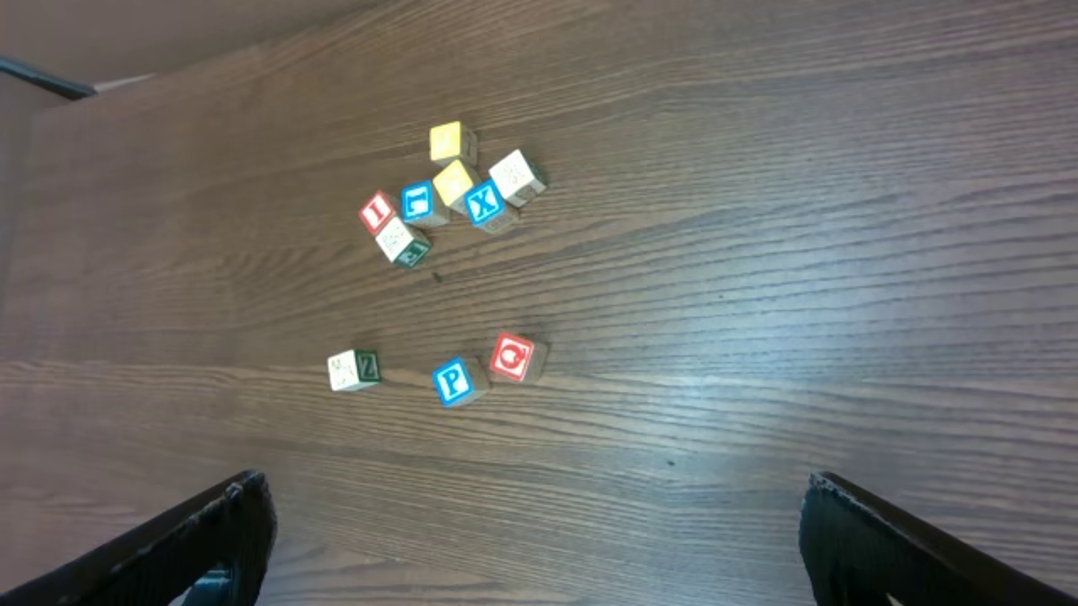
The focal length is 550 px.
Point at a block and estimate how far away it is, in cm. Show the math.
Location: (462, 384)
Endpoints: (438, 392), (482, 370)
Apparent size = √((482 − 438)² + (392 − 370)²) = 49 px
True size ≈ 3.8 cm
Depth = focal length × true size ÷ apparent size = 550 × 3.8 ÷ 49 = 42.7 cm
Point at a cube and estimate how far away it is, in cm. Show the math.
Location: (354, 364)
Endpoints: (328, 373), (378, 366)
Apparent size = √((378 − 328)² + (373 − 366)²) = 50 px
True size ≈ 4.3 cm
Depth = focal length × true size ÷ apparent size = 550 × 4.3 ÷ 50 = 47.3 cm
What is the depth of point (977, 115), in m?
0.334
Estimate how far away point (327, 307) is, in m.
0.531
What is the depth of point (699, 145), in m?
0.403
